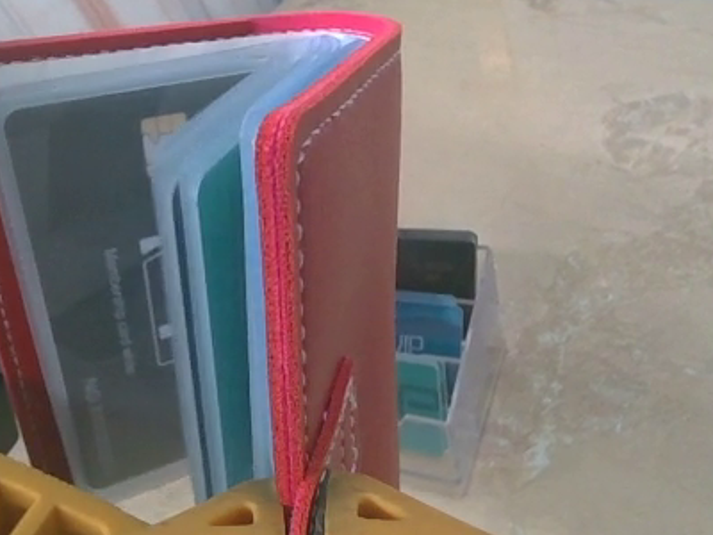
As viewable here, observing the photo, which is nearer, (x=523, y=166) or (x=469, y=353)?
(x=469, y=353)

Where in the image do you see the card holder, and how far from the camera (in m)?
(336, 211), 0.093 m

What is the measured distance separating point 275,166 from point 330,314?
28 millimetres

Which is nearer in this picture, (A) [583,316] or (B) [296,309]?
(B) [296,309]

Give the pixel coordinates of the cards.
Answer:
[216, 318]

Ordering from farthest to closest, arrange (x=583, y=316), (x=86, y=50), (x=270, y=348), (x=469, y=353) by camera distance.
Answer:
(x=583, y=316), (x=469, y=353), (x=86, y=50), (x=270, y=348)

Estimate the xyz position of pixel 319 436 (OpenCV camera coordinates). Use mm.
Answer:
(-5, 22, 91)

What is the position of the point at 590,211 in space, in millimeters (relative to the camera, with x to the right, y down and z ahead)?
(150, -36, 463)

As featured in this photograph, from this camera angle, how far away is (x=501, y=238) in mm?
473

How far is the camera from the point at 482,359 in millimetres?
385

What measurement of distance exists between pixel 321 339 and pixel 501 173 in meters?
0.442

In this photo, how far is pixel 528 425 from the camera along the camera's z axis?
15.00 inches

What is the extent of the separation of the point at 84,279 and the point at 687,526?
0.297m

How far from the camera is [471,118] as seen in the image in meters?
0.567

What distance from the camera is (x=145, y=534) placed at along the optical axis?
7.4 cm

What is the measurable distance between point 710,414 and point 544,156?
22.1 cm

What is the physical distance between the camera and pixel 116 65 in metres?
0.125

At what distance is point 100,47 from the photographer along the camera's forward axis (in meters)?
0.123

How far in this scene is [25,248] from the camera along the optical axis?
13.5 cm

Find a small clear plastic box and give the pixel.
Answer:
(482,371)
